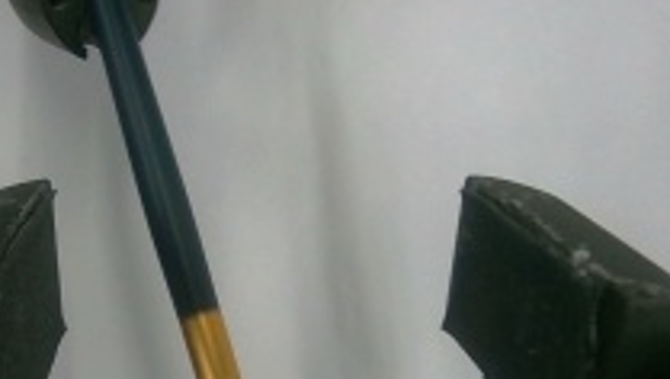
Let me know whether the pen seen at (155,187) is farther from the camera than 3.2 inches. yes
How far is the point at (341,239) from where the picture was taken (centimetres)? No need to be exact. 18 centimetres
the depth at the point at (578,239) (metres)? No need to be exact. 0.09 metres
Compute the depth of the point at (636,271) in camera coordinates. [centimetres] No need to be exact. 8 centimetres
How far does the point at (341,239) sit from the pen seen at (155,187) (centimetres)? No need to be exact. 7 centimetres
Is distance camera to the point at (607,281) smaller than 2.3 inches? no
